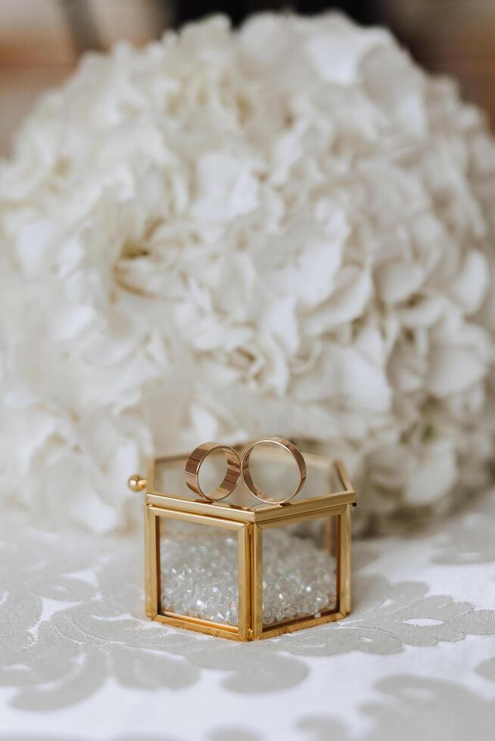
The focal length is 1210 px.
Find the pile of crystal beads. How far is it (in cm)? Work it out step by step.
Location: (218, 574)
Edge pixels: (162, 568), (334, 583)
Size in pixels = √((334 − 162)² + (583 − 568)²) = 173 px
True size ≈ 5.9 cm
Depth = focal length × true size ÷ size in pixels = 1210 × 5.9 ÷ 173 = 41.3 cm
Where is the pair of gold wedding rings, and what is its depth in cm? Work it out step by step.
Location: (239, 470)
Edge pixels: (185, 472), (304, 466)
Size in pixels = √((304 − 185)² + (472 − 466)²) = 119 px
True size ≈ 3.9 cm
Depth = focal length × true size ÷ size in pixels = 1210 × 3.9 ÷ 119 = 39.7 cm
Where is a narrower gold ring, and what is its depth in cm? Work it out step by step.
Location: (288, 449)
Edge pixels: (248, 488), (298, 448)
Size in pixels = √((298 − 248)² + (488 − 448)²) = 64 px
True size ≈ 2.1 cm
Depth = focal length × true size ÷ size in pixels = 1210 × 2.1 ÷ 64 = 39.7 cm
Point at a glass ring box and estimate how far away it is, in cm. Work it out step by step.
Location: (247, 548)
Edge pixels: (146, 556), (349, 541)
Size in pixels = √((349 − 146)² + (556 − 541)²) = 204 px
True size ≈ 6.8 cm
Depth = focal length × true size ÷ size in pixels = 1210 × 6.8 ÷ 204 = 40.3 cm
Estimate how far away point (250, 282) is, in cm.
45.3
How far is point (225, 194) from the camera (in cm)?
47.0
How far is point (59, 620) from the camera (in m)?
0.396
